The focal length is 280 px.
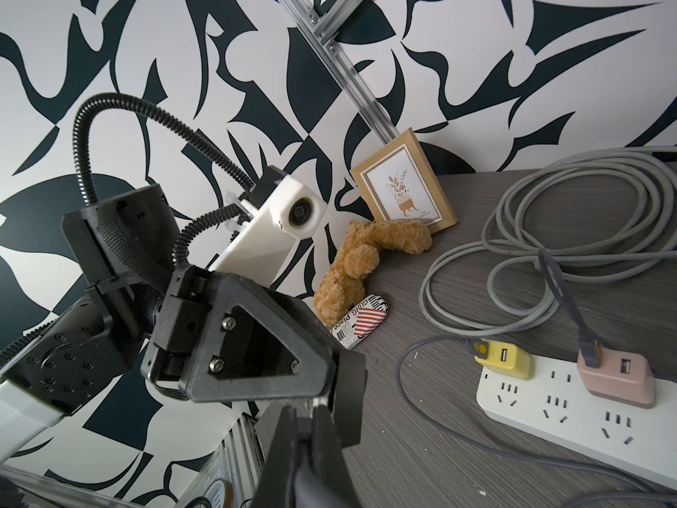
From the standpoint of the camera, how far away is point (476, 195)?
1.952 feet

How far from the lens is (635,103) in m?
0.407

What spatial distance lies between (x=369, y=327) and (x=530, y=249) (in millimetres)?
278

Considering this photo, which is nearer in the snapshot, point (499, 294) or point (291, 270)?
point (499, 294)

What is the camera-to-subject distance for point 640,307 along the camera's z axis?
33.8 centimetres

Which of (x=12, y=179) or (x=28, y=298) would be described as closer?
(x=12, y=179)

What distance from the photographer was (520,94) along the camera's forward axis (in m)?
0.482

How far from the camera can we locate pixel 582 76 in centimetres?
41.7

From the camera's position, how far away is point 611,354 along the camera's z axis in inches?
10.60

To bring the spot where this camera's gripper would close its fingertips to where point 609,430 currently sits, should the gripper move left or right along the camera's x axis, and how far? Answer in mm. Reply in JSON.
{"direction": "right", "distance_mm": 245}

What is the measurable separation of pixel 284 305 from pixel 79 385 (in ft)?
0.581

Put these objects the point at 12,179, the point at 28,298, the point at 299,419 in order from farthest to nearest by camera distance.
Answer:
the point at 28,298
the point at 12,179
the point at 299,419

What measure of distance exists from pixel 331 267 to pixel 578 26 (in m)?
0.487

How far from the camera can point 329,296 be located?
22.65 inches

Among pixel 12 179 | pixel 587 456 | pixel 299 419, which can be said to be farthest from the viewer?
pixel 12 179

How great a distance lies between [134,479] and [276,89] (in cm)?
85.7

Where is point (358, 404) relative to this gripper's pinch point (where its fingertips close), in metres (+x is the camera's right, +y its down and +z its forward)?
(0.018, 0.011, 0.034)

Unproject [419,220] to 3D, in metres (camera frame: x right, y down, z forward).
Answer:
(0.155, -0.061, 0.586)

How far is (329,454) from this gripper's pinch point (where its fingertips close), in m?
0.025

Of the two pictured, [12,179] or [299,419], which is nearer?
[299,419]

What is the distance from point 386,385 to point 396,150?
40.0cm

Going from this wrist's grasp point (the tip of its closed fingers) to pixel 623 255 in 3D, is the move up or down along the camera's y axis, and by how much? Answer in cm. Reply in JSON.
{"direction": "up", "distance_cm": 4.9}

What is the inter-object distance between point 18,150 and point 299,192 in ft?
1.844

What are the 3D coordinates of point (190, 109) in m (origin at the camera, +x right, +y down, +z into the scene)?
(-0.287, -0.260, 0.520)

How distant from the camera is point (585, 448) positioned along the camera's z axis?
0.928 ft

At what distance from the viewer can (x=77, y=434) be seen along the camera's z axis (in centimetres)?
51.1

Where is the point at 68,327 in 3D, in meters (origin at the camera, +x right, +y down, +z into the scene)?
(-0.208, 0.053, 0.195)
